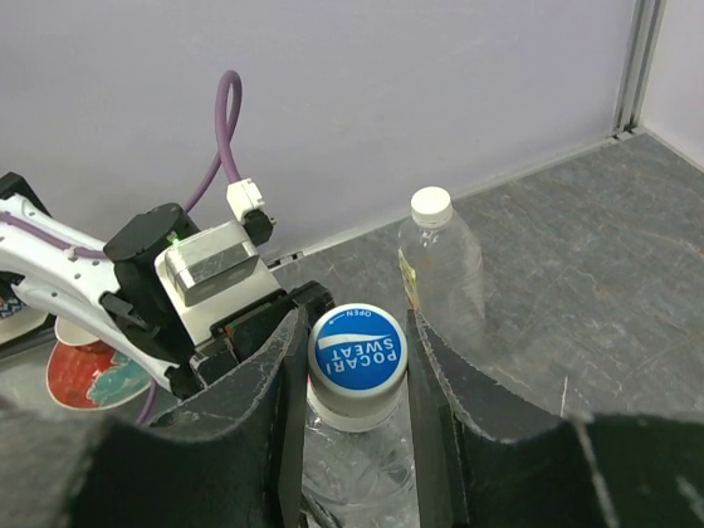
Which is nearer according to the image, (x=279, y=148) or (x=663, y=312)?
(x=663, y=312)

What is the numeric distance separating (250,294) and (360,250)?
0.504 meters

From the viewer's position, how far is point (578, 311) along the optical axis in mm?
624

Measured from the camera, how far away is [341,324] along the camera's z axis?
0.138 m

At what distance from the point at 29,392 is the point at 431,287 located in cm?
61.4

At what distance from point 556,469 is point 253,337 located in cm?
25.7

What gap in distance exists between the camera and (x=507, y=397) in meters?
0.084

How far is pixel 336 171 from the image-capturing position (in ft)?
2.630

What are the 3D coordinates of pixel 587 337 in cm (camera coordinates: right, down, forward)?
(29.1, 9.1, 59.7)

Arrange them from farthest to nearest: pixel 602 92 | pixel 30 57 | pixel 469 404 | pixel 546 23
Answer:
pixel 602 92 → pixel 546 23 → pixel 30 57 → pixel 469 404

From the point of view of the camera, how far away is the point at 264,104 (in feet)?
2.271

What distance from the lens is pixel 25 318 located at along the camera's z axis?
0.790 m

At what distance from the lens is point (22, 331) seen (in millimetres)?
780

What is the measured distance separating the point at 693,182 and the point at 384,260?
0.486 m

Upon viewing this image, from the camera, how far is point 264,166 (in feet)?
2.489

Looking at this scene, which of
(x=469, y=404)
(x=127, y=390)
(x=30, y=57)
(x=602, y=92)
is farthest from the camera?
(x=602, y=92)

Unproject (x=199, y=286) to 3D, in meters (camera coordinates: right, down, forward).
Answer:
(-0.076, 0.011, 0.247)

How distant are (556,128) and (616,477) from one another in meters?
0.940

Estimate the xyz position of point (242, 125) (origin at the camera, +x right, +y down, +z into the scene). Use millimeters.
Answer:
(-157, -198, 702)

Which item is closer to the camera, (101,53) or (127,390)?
(101,53)

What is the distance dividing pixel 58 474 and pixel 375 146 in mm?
784

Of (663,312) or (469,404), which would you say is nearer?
(469,404)

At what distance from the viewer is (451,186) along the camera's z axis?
2.923 feet
